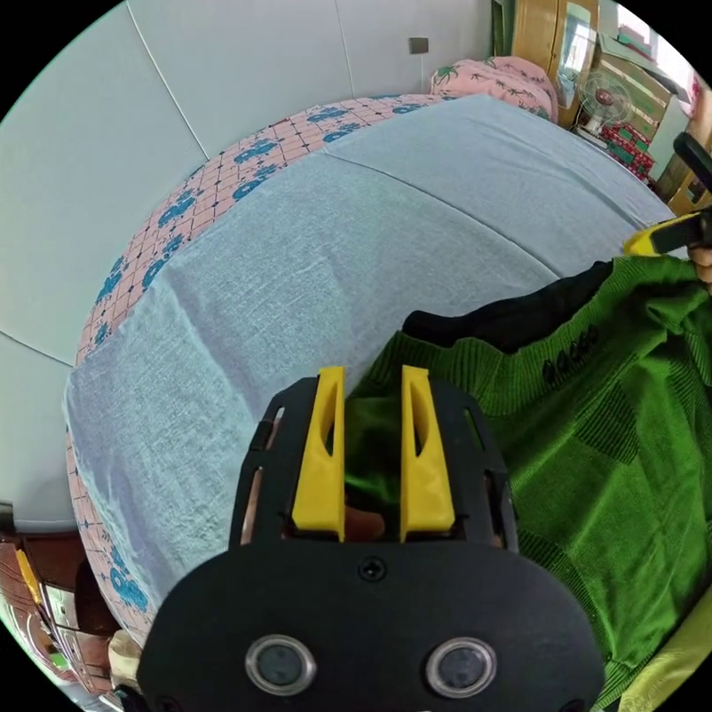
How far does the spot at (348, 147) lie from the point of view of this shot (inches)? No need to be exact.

It's roughly 11 inches from the lens.

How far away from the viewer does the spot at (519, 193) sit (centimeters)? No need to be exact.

About 22 centimeters from the camera.

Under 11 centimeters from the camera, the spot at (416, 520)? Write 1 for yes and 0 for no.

1

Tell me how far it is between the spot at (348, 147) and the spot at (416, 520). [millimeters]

Around 406 millimeters.

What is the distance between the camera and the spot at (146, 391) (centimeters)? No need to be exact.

It's 20 centimeters away.

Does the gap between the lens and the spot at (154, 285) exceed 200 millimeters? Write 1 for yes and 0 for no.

1

